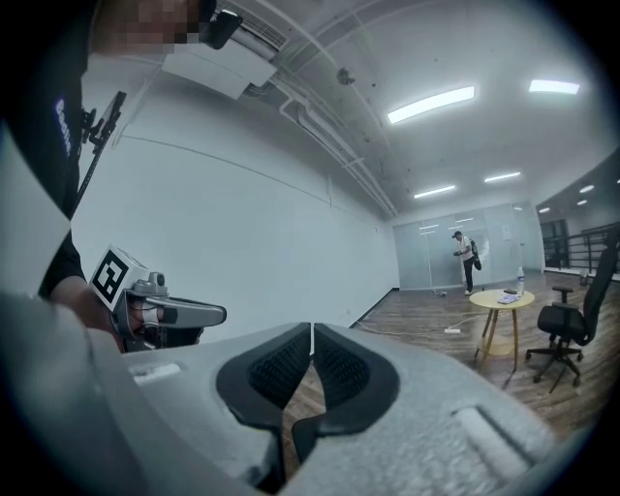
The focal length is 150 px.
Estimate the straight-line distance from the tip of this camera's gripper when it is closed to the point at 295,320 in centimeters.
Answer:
149.9

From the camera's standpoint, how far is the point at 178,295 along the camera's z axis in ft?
2.43

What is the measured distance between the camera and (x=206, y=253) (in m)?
0.92

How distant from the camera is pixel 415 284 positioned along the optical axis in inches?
165.75

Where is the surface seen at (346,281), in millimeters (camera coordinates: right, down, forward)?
(553, 506, 2284)

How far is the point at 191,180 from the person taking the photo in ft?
2.83

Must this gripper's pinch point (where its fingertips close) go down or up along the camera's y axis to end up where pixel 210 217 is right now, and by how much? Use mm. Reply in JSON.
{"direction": "up", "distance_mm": 299}

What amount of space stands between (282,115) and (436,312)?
4.29m

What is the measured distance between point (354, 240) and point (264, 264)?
1.91 m

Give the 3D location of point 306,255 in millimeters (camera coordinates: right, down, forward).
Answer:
(-61, 62, 1693)

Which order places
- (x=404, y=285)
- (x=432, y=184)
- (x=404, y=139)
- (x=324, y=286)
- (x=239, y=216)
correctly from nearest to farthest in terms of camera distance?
(x=239, y=216), (x=324, y=286), (x=404, y=139), (x=432, y=184), (x=404, y=285)

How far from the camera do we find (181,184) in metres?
0.81

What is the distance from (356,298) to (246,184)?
2424mm

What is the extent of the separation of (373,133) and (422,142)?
123.5 cm

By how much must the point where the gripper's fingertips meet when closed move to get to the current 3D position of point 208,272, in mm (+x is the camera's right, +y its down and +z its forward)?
(-730, 110, 809)

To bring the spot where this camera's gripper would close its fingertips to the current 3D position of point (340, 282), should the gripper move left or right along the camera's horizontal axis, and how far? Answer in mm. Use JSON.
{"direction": "right", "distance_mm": 441}

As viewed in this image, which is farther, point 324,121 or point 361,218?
point 361,218

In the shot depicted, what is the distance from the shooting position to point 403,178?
3.64m

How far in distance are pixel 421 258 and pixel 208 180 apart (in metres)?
5.45

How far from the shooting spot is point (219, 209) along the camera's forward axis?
102.4 centimetres

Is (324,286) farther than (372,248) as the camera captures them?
No

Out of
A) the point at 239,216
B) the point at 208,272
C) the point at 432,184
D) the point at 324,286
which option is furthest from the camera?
the point at 432,184

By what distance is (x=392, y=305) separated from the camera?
312.6cm

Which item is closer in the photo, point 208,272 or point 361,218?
point 208,272

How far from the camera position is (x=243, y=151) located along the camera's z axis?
121.1 cm

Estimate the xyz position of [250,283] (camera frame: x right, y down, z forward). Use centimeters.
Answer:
(-50.9, 27.7, 114.5)

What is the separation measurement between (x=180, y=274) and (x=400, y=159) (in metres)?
4.55
